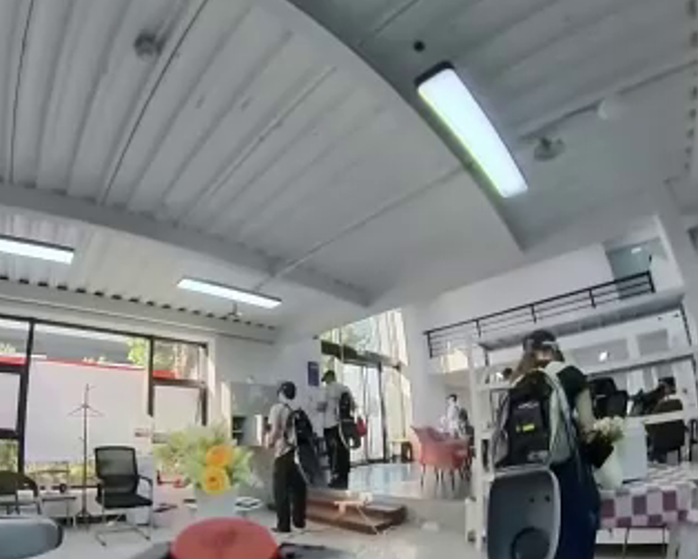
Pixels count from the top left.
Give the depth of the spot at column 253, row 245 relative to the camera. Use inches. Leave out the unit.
129.0

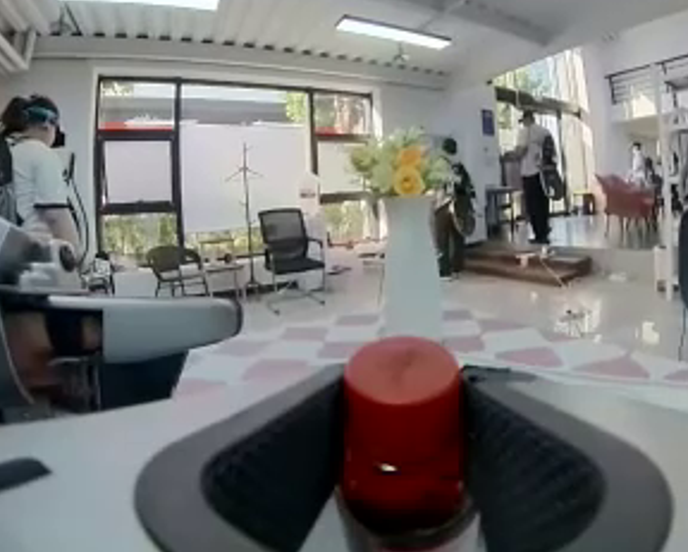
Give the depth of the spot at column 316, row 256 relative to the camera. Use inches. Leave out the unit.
157.0

